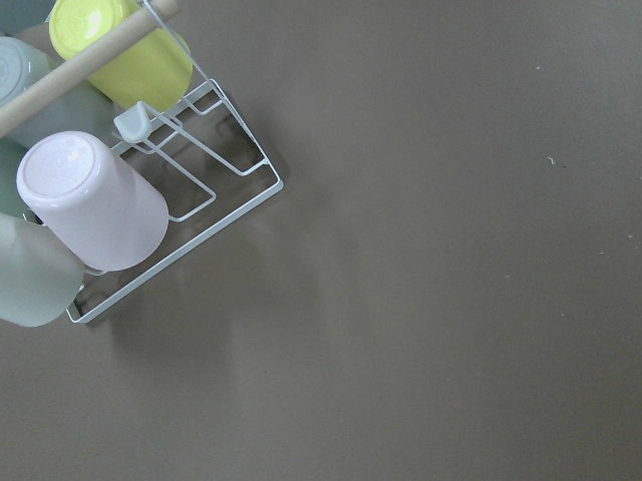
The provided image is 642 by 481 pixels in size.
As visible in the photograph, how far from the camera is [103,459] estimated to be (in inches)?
15.83

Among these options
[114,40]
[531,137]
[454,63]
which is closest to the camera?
[114,40]

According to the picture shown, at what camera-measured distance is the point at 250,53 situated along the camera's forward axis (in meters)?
0.460

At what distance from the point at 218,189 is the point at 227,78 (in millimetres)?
115

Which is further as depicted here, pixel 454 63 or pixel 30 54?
pixel 454 63

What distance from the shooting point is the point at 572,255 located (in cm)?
37.0

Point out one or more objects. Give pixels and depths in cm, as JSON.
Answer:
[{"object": "cup rack", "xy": [134, 122], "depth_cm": 27.9}]

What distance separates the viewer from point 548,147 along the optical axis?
1.283 feet

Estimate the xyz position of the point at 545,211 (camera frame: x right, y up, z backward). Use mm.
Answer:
(182, 26, -381)

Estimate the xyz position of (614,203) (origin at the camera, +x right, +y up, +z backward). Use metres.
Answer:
(0.234, 0.031, -0.373)

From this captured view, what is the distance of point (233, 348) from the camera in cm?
40.2

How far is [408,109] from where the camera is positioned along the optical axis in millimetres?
420

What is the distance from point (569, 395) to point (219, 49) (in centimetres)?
43.9

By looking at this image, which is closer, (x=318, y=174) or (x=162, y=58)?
(x=162, y=58)

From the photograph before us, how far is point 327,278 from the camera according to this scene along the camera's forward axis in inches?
15.78

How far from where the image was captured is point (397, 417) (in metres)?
0.368

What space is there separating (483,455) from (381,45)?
0.362 metres

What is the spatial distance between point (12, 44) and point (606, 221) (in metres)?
0.448
